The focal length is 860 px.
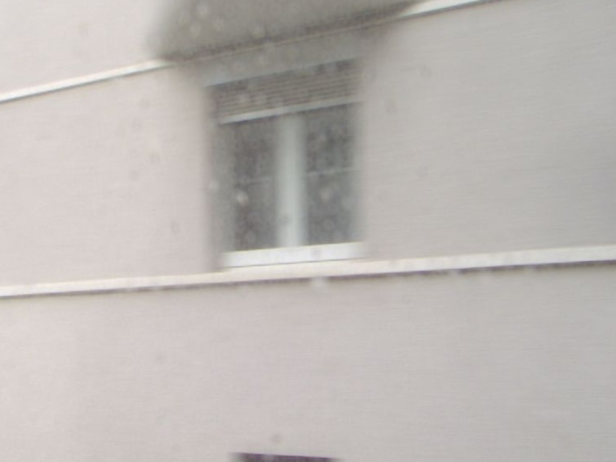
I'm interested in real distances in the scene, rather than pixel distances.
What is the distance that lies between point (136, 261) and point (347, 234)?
1.65 m

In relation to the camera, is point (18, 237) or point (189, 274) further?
point (18, 237)

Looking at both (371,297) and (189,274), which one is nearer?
(371,297)

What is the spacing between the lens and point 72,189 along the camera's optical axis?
701cm

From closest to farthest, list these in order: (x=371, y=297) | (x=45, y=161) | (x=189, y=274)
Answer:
(x=371, y=297), (x=189, y=274), (x=45, y=161)

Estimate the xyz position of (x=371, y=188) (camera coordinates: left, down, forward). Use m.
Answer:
(-0.41, -0.27, 5.89)

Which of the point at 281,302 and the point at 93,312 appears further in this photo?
the point at 93,312

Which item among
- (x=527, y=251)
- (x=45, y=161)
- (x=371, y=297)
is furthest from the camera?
(x=45, y=161)

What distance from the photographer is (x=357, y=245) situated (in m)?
6.51

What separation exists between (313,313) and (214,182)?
1264mm

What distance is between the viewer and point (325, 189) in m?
6.69

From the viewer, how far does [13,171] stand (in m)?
7.31

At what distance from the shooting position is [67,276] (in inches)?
274

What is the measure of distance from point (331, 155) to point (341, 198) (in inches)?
13.5

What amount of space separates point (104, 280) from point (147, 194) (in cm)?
76

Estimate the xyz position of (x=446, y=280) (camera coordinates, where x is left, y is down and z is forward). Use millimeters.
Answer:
(-885, 317, 5623)

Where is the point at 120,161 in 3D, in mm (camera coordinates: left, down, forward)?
(1488, -522, 6810)

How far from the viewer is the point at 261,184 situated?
816 cm

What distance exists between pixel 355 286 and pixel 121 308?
6.53 ft

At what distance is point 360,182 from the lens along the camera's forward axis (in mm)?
5927

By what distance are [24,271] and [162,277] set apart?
1.45m

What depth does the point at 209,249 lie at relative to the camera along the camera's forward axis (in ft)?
21.0

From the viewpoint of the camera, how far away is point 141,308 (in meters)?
6.62
